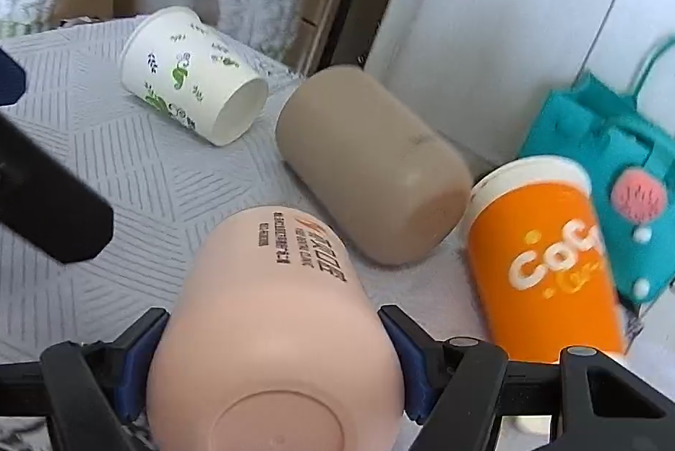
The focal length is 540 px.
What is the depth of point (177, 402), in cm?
9.9
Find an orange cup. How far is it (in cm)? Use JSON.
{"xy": [538, 262], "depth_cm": 24.7}
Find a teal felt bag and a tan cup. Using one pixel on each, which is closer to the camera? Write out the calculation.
Teal felt bag: pixel (655, 197), depth ≈ 56.5 cm
Tan cup: pixel (273, 367), depth ≈ 9.6 cm
Compare the depths: 9.6 < 56.5
Answer: tan cup
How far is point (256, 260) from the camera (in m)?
0.129
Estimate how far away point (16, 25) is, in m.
0.877
